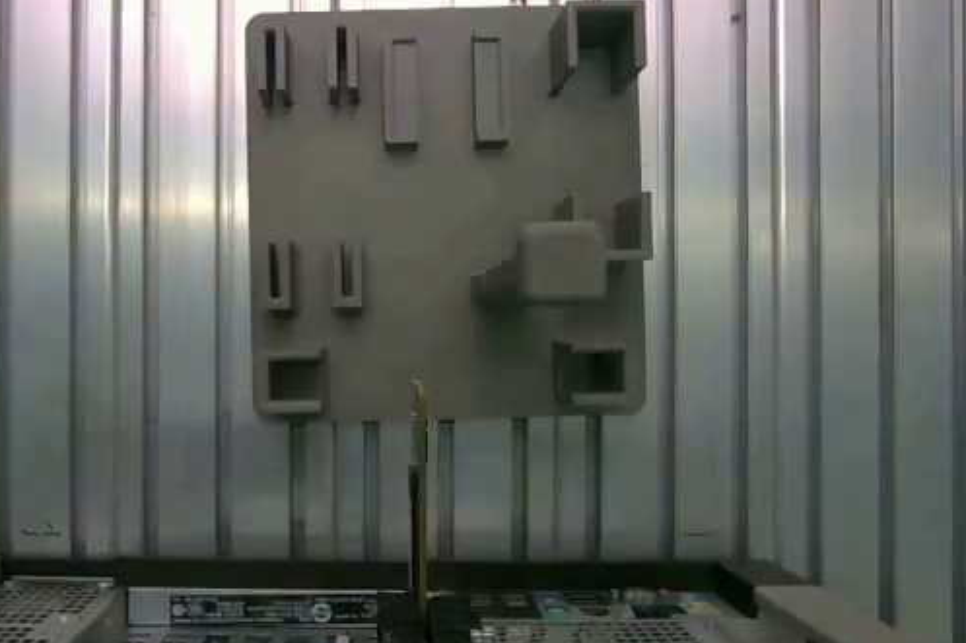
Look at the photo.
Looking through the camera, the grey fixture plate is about 40.7 centimetres away.
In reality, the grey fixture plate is 20.1 centimetres wide.
